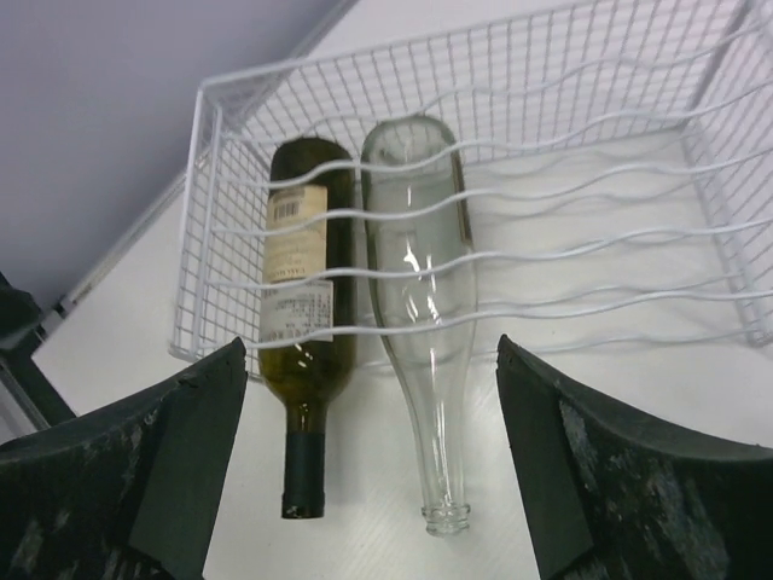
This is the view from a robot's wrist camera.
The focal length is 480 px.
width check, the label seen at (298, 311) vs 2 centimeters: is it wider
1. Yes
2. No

1.

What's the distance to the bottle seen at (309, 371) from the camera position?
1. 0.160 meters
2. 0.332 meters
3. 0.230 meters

2.

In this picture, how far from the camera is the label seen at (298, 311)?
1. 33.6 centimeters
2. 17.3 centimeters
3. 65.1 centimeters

1.

